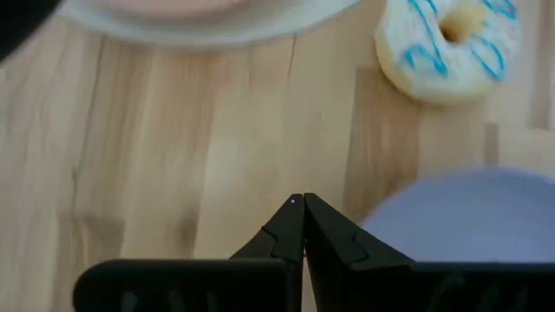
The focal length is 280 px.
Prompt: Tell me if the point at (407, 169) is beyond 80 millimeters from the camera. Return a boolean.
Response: True

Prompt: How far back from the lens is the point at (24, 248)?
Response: 164 millimeters.

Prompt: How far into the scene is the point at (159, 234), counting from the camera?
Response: 168 millimeters.

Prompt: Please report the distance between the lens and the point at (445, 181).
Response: 156 millimeters.

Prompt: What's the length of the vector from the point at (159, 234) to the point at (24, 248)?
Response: 79 millimeters.

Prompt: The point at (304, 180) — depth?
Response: 175 millimeters.

